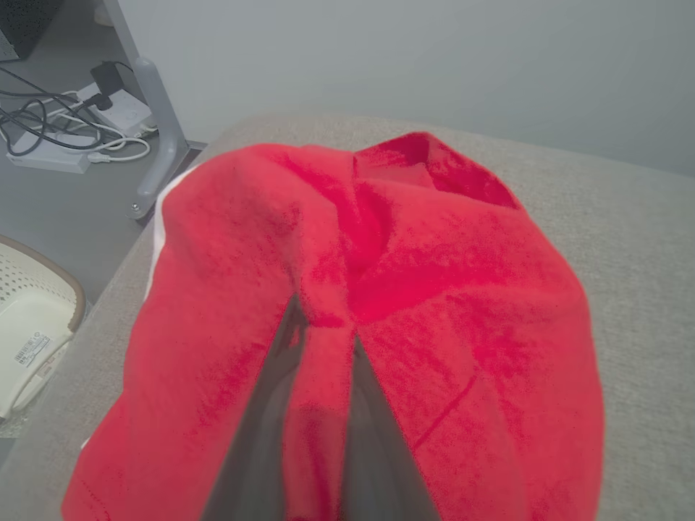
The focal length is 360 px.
The camera is separated from the spot at (598, 74) by 46 cm.
The depth of the spot at (476, 137) is 30 cm.
Measured from the camera, the spot at (435, 43) is 46 cm away.
